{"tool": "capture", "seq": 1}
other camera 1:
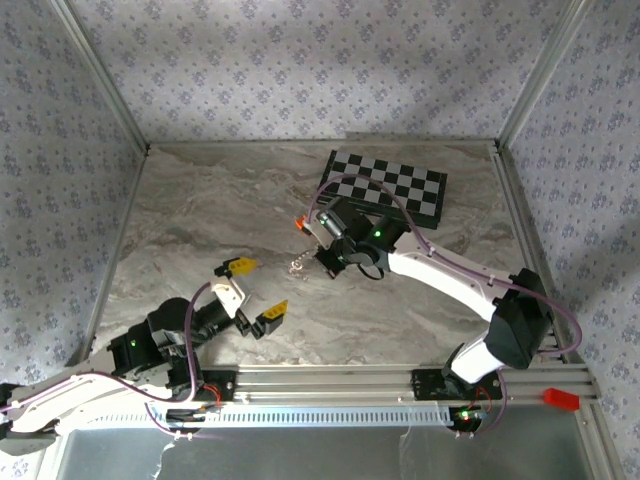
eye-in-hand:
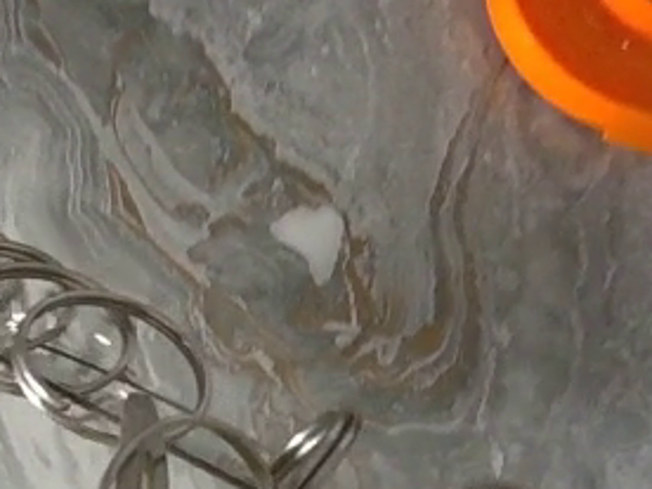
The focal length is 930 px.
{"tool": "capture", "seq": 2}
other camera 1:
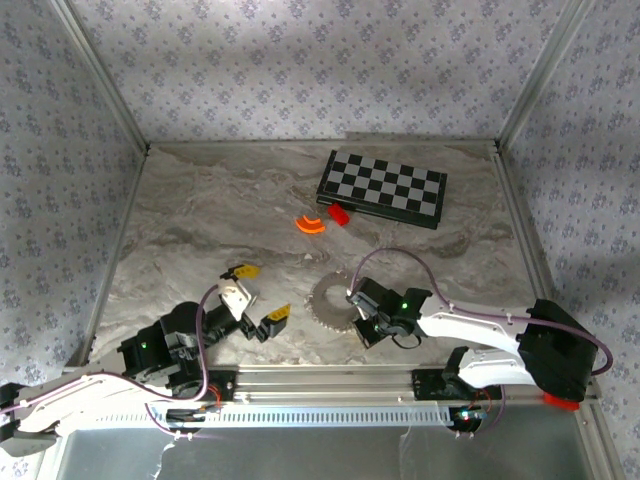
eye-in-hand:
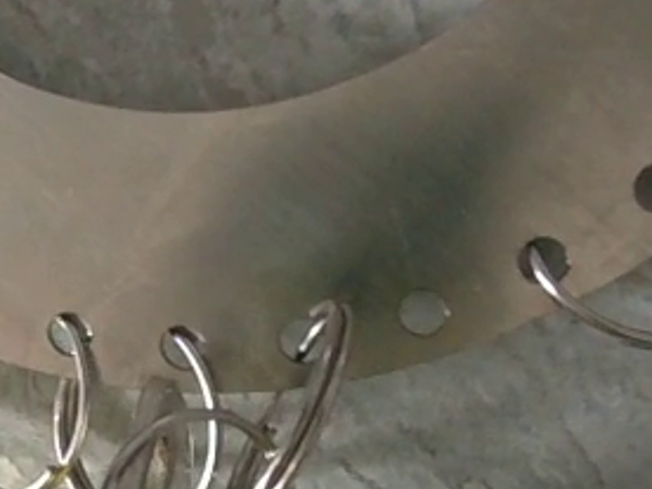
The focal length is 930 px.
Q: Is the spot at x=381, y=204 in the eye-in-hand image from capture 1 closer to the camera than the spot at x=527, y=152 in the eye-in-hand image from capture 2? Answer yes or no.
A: No.
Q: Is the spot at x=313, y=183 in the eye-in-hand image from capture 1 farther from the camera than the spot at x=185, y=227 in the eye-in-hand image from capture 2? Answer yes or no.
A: Yes.
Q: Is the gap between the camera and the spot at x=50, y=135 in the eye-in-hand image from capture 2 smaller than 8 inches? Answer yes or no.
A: Yes.
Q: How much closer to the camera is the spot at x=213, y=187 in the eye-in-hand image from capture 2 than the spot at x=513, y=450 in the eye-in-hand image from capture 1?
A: 6 inches.
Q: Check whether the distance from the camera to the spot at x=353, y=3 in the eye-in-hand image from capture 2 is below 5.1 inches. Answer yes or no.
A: Yes.
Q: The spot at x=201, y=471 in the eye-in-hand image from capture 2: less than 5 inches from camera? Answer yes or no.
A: Yes.
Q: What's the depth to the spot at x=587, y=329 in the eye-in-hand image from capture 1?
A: 10 inches.
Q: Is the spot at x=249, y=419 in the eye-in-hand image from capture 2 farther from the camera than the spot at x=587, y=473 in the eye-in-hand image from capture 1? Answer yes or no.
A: No.
